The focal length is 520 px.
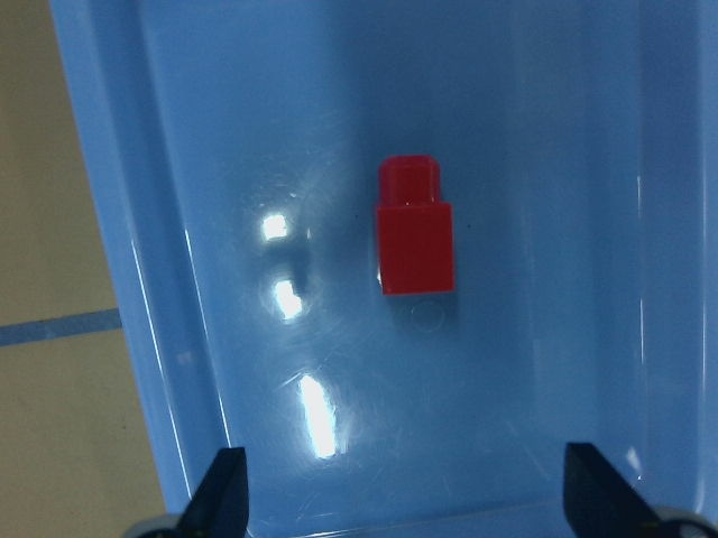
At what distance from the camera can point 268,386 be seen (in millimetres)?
254

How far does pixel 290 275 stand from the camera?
244mm

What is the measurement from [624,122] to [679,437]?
0.511 feet

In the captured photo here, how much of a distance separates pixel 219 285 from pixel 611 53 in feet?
0.681

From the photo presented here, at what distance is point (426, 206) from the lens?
21.2cm

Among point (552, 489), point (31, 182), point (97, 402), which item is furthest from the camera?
point (552, 489)

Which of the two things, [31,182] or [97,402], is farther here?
[97,402]

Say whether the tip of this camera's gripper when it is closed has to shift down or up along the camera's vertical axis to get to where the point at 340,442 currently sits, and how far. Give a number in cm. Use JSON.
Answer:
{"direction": "down", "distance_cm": 2.9}

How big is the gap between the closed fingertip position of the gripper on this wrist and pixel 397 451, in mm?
111

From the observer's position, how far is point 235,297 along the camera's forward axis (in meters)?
0.244

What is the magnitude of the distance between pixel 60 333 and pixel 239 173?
0.114 m

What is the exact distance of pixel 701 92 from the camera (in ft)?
0.702

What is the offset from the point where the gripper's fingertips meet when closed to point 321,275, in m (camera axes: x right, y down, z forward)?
(-0.032, -0.056, 0.085)

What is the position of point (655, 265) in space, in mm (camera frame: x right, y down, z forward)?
(141, -3, 249)

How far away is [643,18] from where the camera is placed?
0.229 metres

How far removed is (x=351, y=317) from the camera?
9.85 inches

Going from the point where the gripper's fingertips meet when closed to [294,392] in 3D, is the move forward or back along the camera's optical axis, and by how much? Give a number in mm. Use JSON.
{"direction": "forward", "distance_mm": 96}

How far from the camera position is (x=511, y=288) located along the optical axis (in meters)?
0.252

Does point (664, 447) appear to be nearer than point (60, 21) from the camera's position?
No

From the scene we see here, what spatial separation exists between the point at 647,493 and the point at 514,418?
8.5 cm

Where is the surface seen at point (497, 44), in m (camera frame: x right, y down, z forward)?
(0.060, -0.100, 0.229)

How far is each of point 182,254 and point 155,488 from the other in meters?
0.122

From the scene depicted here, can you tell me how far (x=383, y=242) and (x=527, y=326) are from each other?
0.093 m

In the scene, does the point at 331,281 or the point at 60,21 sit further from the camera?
the point at 331,281

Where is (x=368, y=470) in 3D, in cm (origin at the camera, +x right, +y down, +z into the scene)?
(0.3, 10.2, 26.7)

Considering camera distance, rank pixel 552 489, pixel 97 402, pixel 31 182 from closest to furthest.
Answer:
pixel 31 182 → pixel 97 402 → pixel 552 489

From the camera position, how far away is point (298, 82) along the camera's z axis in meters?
0.227
